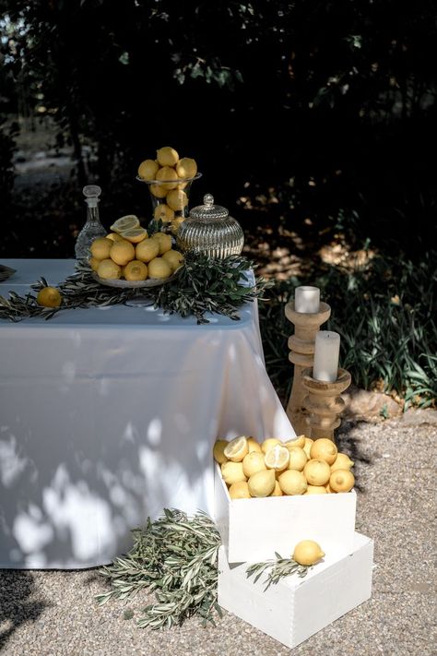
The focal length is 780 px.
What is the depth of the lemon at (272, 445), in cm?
255.7
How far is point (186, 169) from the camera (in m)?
3.13
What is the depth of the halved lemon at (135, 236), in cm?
274.2
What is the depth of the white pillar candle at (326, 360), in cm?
266.6
